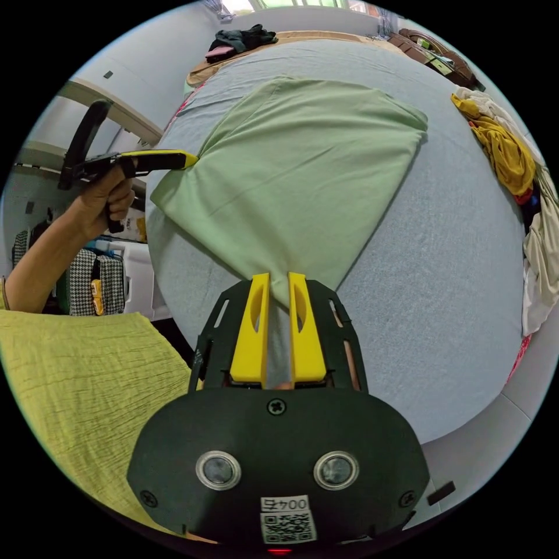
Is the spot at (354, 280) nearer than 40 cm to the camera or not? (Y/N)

Y

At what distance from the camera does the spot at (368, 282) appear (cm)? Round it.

Estimated at 18 cm.

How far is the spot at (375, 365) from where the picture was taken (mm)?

The camera is 184 mm from the spot at (375, 365).

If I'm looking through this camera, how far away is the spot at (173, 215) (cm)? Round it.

Around 22 cm.

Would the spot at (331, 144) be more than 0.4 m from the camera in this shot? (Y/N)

N

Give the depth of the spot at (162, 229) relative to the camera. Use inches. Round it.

Its depth is about 9 in.

